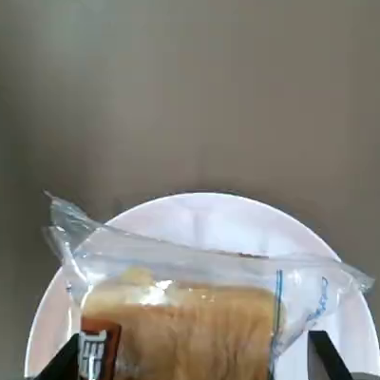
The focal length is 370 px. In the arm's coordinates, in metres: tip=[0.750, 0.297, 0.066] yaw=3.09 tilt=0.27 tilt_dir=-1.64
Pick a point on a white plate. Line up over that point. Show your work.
White plate: pixel (214, 223)
Where the gripper would land: (203, 334)
Gap right in the image ≈ 0.003 m
Gap up in the image ≈ 0.051 m
Image right, in the arm's axes = (cos(yaw), sin(yaw)) = (cos(3.09), sin(3.09)) = (-0.999, 0.052)
Image up, in the arm's axes = (-sin(yaw), cos(yaw)) = (-0.052, -0.999)
Move = gap right × image right + gap up × image up = 0.003 × (-0.999, 0.052) + 0.051 × (-0.052, -0.999) = (-0.006, -0.051) m
Goal = tip + move = (0.750, 0.297) + (-0.006, -0.051) = (0.744, 0.246) m
Length of the move = √((-0.006)² + (-0.051)²) = 0.051 m
Lined up already (within 0.02 m)? 0.051 ≥ 0.02, so no
